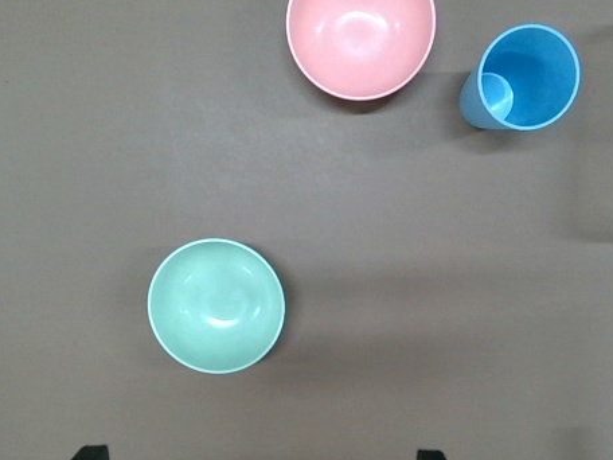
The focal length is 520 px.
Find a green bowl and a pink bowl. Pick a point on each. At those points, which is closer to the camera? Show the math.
Green bowl: pixel (215, 295), depth ~ 55.8 cm
Pink bowl: pixel (362, 10), depth ~ 50.4 cm
Comparison: 50.4 < 55.8
Closer: pink bowl
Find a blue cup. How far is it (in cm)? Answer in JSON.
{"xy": [523, 84], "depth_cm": 49.9}
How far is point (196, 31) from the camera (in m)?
0.523
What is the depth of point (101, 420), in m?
0.585
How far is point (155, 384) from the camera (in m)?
0.579
